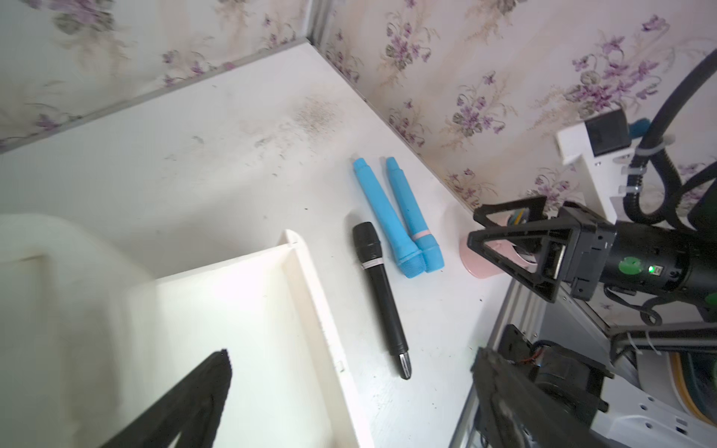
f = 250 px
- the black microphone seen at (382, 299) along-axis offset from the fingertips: 9.9 in
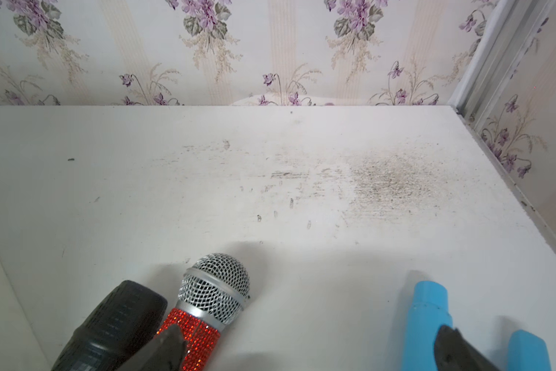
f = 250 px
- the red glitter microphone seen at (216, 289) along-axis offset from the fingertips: 2.5 in
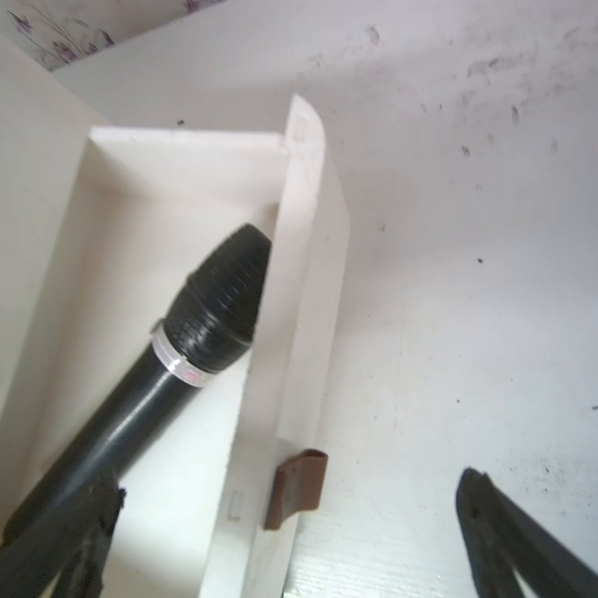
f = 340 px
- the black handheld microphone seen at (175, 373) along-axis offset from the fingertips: 2.6 in
